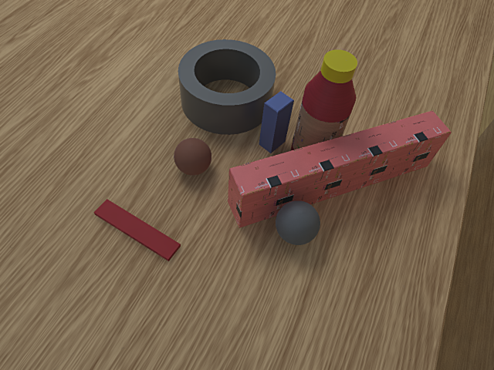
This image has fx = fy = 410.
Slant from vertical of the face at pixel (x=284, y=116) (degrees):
0°
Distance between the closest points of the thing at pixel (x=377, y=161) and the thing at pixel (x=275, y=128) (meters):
0.04 meters
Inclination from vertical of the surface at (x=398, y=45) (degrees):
90°
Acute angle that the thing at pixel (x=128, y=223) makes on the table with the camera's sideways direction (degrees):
32°
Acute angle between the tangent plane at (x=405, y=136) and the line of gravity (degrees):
90°
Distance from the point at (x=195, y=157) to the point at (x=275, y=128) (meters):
0.09 meters
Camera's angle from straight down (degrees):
34°
